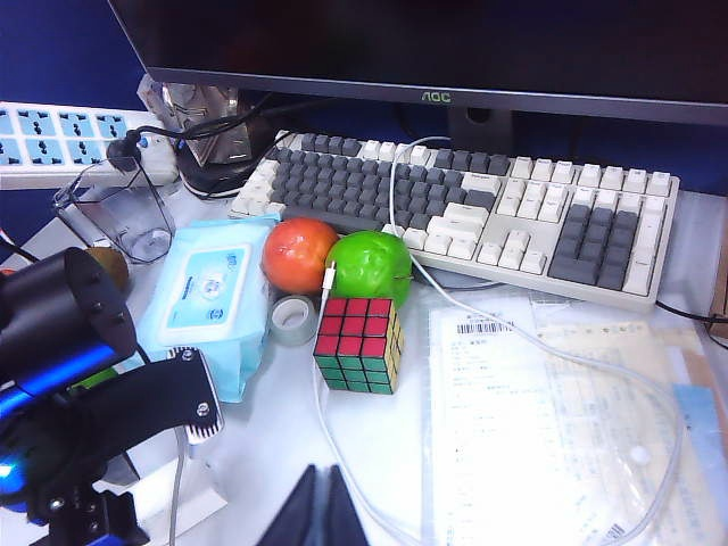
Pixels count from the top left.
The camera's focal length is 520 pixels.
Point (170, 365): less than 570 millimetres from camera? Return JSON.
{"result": true}

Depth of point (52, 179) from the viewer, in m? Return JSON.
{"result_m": 0.589}

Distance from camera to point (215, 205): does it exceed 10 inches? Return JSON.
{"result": true}

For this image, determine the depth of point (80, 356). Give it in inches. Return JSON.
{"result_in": 9.8}

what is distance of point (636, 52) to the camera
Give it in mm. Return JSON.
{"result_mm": 320}

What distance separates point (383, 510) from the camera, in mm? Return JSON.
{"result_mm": 376}

